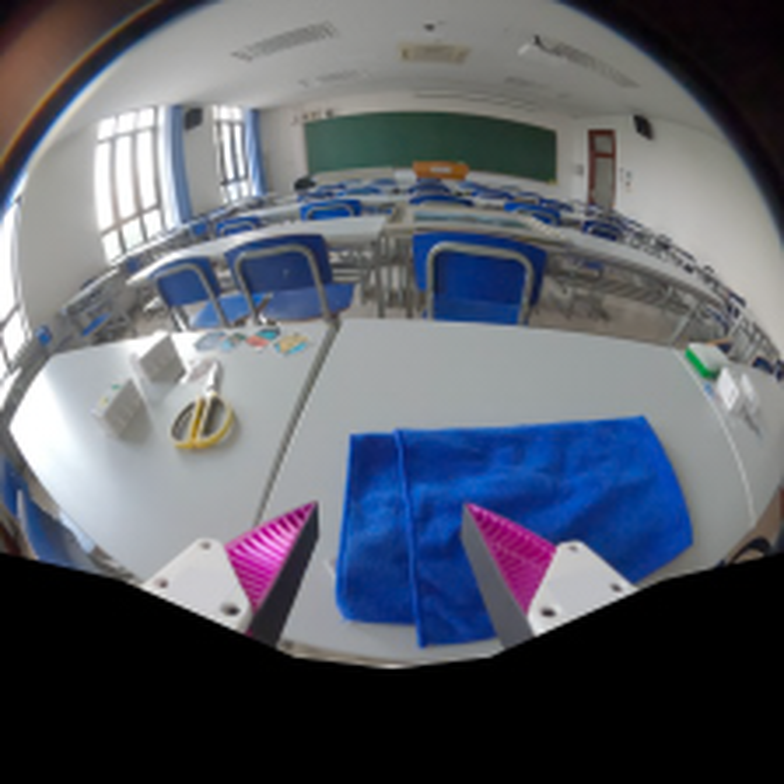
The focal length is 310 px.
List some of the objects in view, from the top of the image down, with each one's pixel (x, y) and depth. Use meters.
- green chalkboard: [376, 138], 4.622 m
- blue chair: [323, 208], 1.610 m
- blue chair: [544, 215], 1.485 m
- blue chair: [232, 225], 1.536 m
- blue chair: [596, 229], 1.448 m
- blue chair: [295, 271], 0.928 m
- blue chair: [474, 278], 0.814 m
- blue chair: [180, 281], 0.931 m
- small white box: [159, 358], 0.367 m
- yellow-handled scissors: [208, 421], 0.290 m
- blue towel: [603, 484], 0.198 m

